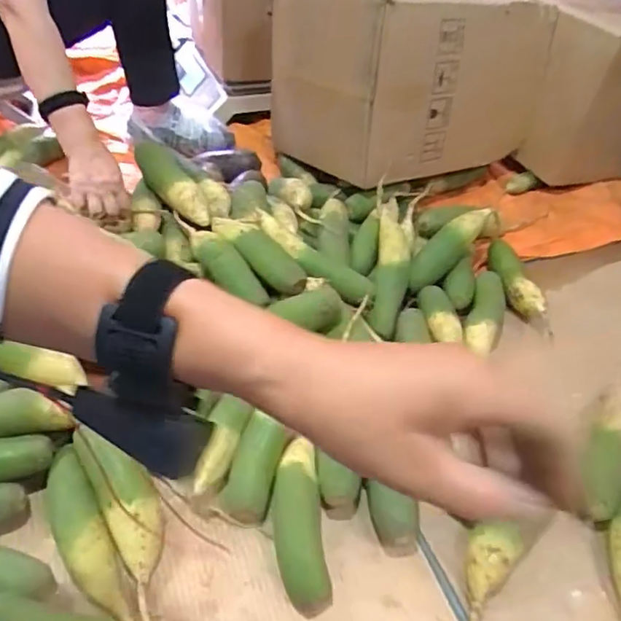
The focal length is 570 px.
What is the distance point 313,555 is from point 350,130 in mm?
752

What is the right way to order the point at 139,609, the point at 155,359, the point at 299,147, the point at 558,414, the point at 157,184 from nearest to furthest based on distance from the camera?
the point at 155,359, the point at 139,609, the point at 558,414, the point at 157,184, the point at 299,147

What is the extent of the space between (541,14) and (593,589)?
99.8 centimetres

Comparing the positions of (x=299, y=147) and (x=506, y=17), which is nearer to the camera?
(x=506, y=17)

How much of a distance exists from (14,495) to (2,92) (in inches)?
31.37

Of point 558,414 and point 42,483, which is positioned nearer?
point 42,483

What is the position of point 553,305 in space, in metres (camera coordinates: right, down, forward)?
(0.435, -0.008, 1.018)

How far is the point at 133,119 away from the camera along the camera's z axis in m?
1.328

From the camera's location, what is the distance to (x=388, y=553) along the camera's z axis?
691 mm

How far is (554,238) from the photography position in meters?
1.183

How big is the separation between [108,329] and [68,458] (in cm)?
54.5

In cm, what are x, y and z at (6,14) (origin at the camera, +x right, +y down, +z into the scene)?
(-45.5, -44.3, 85.1)

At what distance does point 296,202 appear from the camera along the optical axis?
3.534 feet

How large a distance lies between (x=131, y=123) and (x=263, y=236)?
604 mm

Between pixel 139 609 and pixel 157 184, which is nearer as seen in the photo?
pixel 139 609

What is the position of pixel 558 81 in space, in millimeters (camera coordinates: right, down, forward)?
(503, -464, 1153)

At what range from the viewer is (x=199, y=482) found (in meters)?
0.704

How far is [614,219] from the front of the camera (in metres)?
1.236

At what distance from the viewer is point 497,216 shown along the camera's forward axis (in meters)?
1.075

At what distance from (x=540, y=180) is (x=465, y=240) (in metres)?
0.420

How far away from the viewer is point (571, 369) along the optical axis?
0.893 metres

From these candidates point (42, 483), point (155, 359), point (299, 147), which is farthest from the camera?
point (299, 147)

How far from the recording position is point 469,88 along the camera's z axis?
1.081 metres
